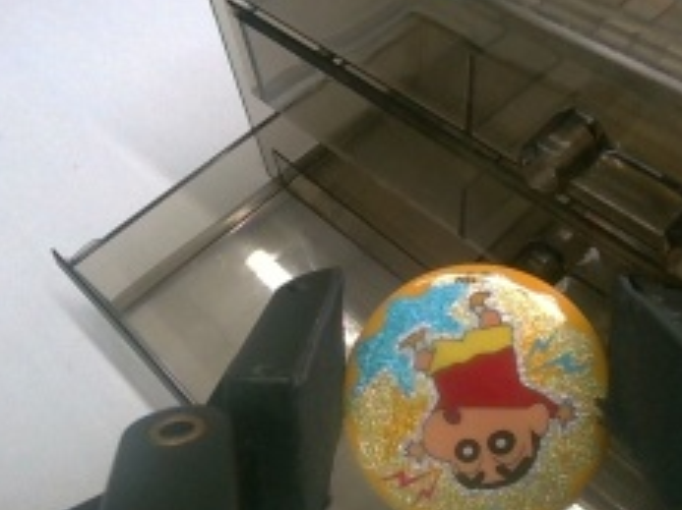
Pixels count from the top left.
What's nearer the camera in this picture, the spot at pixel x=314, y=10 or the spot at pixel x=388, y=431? the spot at pixel x=388, y=431
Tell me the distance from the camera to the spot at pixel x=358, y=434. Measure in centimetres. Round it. 9cm
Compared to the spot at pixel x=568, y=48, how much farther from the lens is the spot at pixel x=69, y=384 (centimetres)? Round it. 10cm
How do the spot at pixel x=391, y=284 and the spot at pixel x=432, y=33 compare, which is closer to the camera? the spot at pixel x=432, y=33
